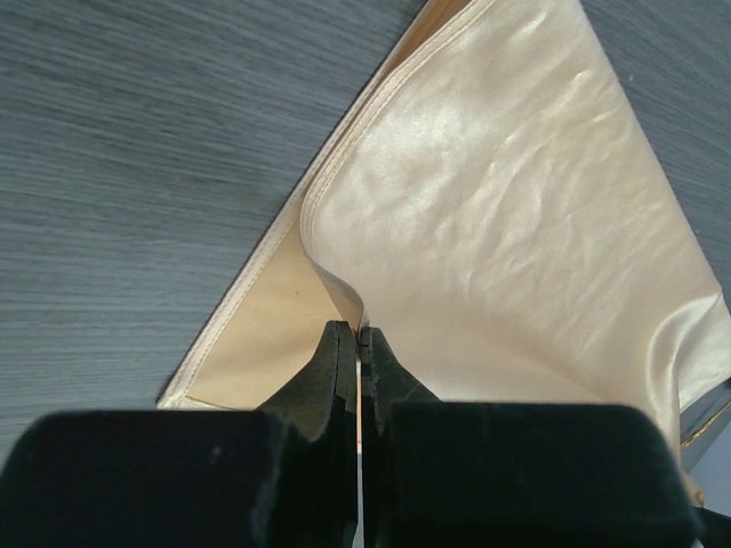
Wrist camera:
Query: Quick one: depth of pixel [98, 254]? Roughly is fine. Tell me briefly.
Result: Maybe 16 cm.
Query: Work out whether pixel [706, 218] or pixel [157, 48] is the more distant one. Answer in a sentence.
Result: The more distant is pixel [706, 218].
Query: Which one is farther, camera-wise: pixel [136, 148] or pixel [404, 140]? Answer in a sentence.
Result: Pixel [404, 140] is further away.
Query: Say the depth of pixel [221, 228]. Roughly is fine. Tell me briefly.
Result: About 18 cm.
Query: How much is the distance from pixel [706, 218] to pixel [157, 48]? Roughly is fine. Tell me briefly.
Result: Just about 39 cm.
Query: Quick one: depth of pixel [152, 241]? Roughly is fine. Answer in a sentence.
Result: I'd say 17 cm.
